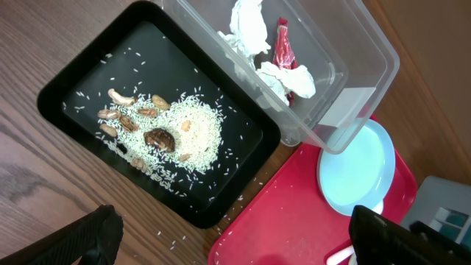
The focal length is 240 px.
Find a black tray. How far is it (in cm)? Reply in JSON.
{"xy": [180, 68], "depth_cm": 34.0}
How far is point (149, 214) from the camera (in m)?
0.342
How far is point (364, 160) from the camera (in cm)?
46.9
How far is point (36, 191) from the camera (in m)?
0.295
